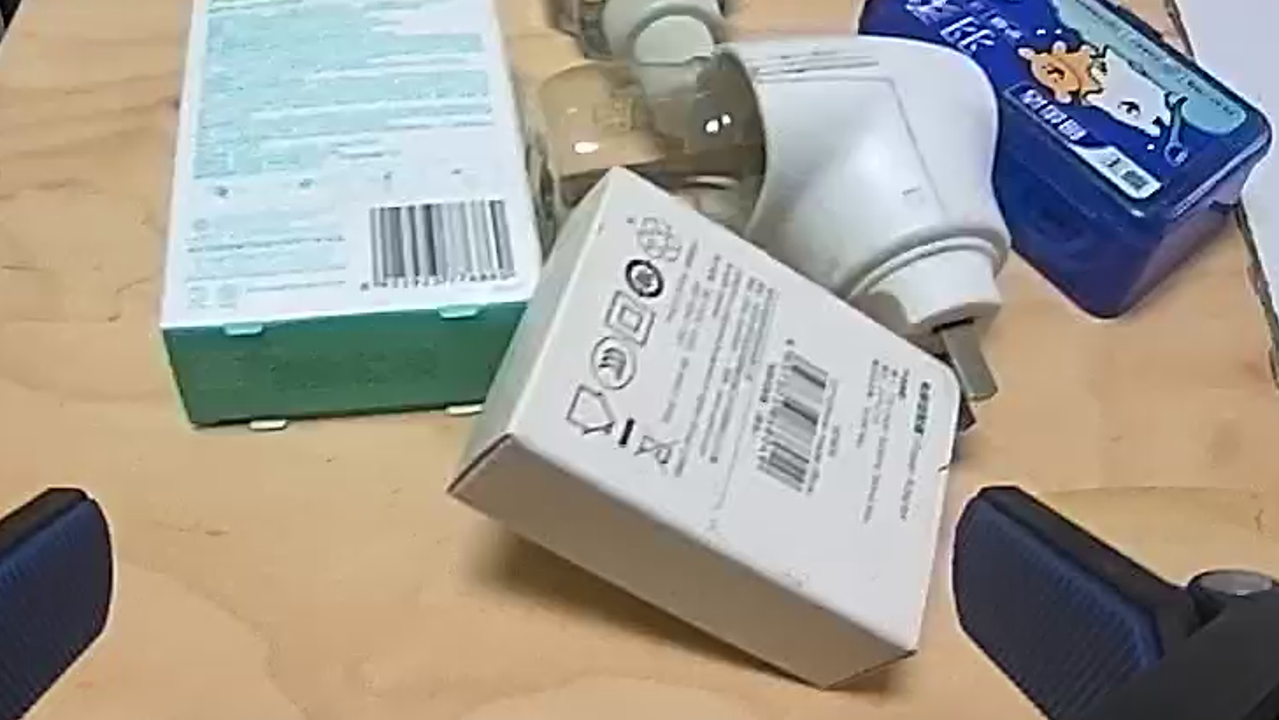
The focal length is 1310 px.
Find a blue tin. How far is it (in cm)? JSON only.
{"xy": [1071, 129], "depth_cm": 25.7}
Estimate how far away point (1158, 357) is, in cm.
25.7
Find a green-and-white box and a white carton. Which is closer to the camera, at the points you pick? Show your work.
Green-and-white box: at (351, 199), depth: about 24.5 cm
White carton: at (720, 427), depth: about 19.8 cm
Comparison: 19.8 < 24.5
Closer: white carton
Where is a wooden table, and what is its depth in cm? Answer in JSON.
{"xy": [281, 638], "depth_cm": 21.8}
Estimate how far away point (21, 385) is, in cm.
25.4
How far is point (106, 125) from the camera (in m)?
0.312
